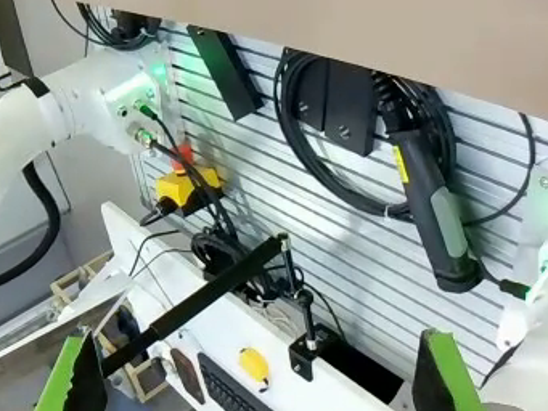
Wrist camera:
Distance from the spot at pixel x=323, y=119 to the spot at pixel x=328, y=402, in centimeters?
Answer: 43.8
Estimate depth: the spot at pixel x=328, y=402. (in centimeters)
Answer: 84.5
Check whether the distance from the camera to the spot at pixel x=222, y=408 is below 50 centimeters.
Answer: No
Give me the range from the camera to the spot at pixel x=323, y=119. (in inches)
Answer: 25.8
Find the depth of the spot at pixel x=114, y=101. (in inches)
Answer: 35.1
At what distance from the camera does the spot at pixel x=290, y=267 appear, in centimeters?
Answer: 76.4
